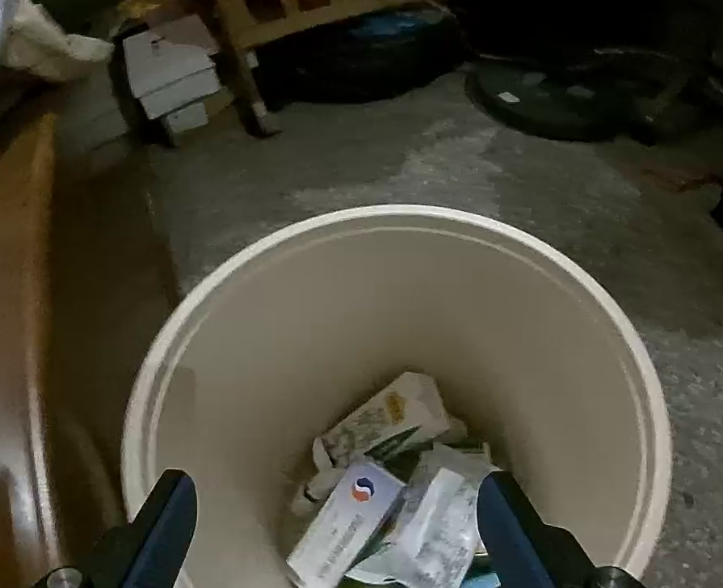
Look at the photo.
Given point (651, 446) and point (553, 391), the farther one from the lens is point (553, 391).
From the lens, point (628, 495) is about 7.9 in away.
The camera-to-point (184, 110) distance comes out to 37.4 in.
